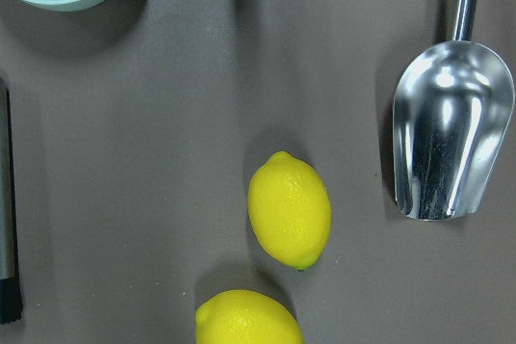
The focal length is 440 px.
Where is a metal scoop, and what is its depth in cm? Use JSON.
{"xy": [451, 132], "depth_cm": 37.1}
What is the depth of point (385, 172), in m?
0.392
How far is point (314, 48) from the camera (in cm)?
39.9
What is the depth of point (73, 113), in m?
0.390
